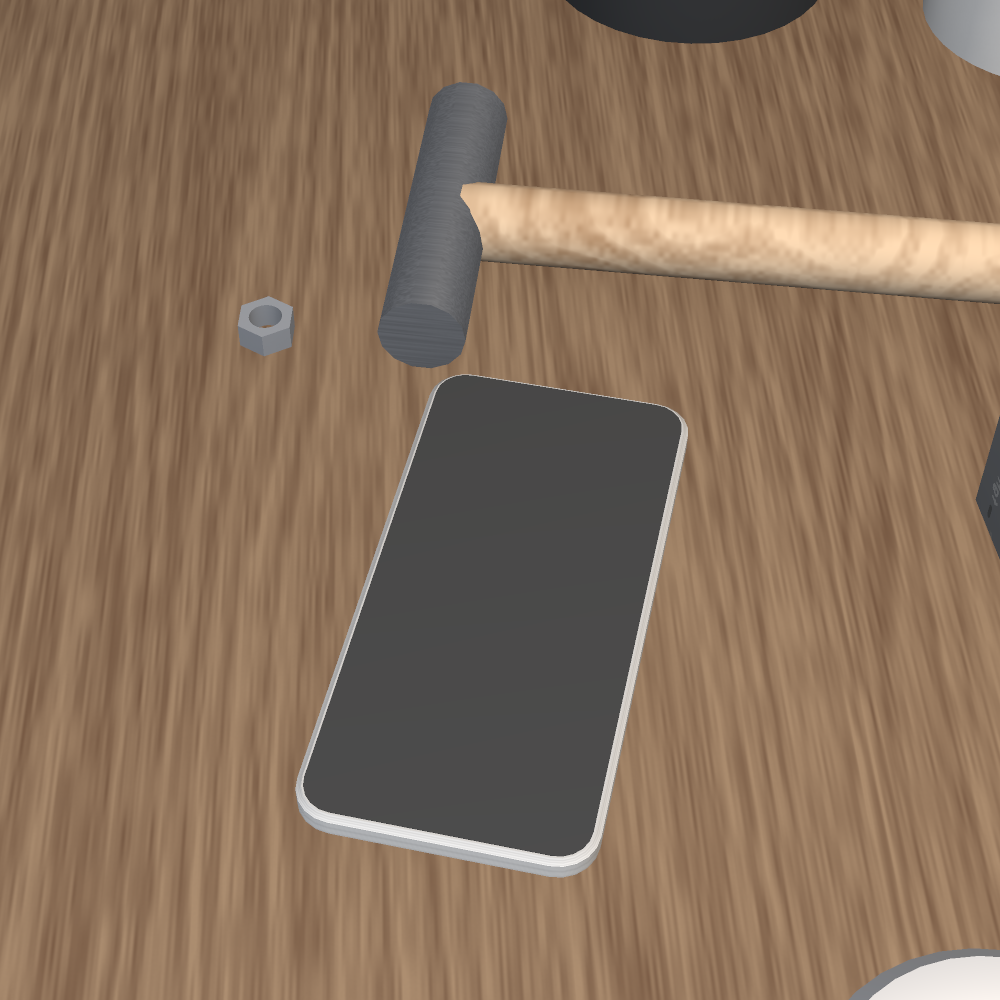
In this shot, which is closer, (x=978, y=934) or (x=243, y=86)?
(x=978, y=934)

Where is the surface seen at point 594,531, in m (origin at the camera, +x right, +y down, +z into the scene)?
(0.026, 0.009, 0.535)

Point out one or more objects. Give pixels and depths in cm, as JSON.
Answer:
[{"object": "phone", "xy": [500, 629], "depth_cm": 51.1}, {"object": "nut", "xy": [263, 317], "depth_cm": 59.9}]

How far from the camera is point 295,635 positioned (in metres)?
0.52

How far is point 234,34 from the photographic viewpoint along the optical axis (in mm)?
705

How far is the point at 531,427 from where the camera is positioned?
1.841 feet

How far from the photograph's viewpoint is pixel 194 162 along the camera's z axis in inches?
25.79

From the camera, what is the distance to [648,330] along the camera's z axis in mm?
601

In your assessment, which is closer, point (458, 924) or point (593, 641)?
point (458, 924)

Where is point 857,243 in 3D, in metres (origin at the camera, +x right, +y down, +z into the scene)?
(0.111, -0.080, 0.594)

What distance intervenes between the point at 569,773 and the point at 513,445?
0.374 ft

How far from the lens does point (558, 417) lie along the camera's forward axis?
0.56m

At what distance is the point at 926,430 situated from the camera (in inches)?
22.54

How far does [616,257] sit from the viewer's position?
23.73 inches

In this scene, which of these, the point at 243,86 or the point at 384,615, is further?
the point at 243,86

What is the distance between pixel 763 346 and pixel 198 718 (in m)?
0.21

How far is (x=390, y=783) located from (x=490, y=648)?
0.161ft

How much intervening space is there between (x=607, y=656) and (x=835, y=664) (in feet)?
0.20
